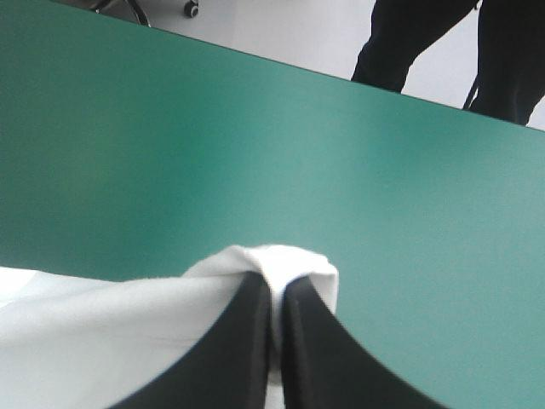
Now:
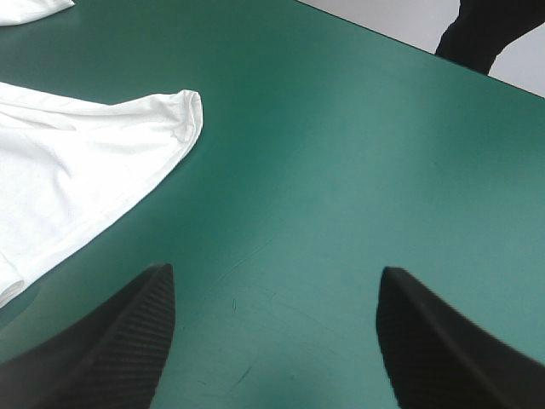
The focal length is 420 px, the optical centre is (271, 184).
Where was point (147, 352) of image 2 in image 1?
on the gripper
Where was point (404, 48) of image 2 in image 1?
[339, 82]
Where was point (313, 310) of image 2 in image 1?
hidden
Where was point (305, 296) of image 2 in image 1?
hidden
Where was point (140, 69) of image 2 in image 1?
[88, 136]
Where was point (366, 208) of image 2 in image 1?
[336, 238]
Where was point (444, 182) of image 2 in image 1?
[399, 201]
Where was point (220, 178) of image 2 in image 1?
[192, 233]
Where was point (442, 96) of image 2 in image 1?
[381, 122]
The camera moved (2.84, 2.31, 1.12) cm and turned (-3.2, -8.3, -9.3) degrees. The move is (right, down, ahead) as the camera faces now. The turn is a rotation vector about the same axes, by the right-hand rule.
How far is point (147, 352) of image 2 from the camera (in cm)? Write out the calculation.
In image 1: it moves with the camera, so can't triangulate
Estimated depth ≈ 10.0 cm
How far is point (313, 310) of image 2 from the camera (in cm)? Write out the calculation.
In image 1: hidden, so can't triangulate
Estimated depth ≈ 36.9 cm
